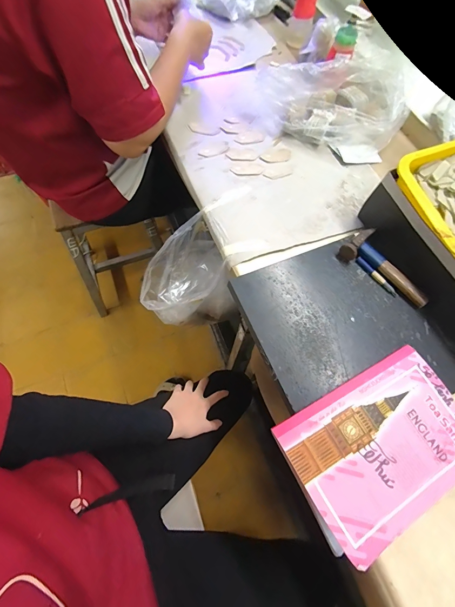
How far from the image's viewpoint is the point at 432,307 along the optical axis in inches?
19.65

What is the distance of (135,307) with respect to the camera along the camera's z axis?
1223mm

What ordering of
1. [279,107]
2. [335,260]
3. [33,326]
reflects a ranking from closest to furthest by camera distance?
[335,260]
[279,107]
[33,326]

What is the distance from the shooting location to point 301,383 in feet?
1.454

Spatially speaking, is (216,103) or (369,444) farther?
(216,103)

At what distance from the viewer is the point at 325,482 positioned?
1.236 feet

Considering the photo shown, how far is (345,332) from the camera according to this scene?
0.481 m

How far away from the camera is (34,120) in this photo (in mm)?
523

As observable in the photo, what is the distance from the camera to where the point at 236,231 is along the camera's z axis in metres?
0.566

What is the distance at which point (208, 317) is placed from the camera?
75.4 cm

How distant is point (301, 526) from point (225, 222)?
89.1cm

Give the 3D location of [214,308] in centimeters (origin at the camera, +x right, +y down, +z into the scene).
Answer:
(-3.0, 1.2, 71.1)

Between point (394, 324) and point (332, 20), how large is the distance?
694 mm

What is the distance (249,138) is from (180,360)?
2.641ft

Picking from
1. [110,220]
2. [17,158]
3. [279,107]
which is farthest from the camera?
[110,220]

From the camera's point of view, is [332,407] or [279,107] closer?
[332,407]

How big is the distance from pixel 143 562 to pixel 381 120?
2.790ft

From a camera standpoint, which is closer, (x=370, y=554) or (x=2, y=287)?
(x=370, y=554)

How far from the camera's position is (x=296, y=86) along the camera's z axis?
66.8 centimetres

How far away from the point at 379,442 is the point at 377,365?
0.105m

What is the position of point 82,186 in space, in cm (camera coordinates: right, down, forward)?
(-31.6, -25.4, 66.1)

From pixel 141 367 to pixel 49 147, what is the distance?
81.0 cm

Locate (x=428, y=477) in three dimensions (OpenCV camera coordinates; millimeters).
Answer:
(254, 221, 385)
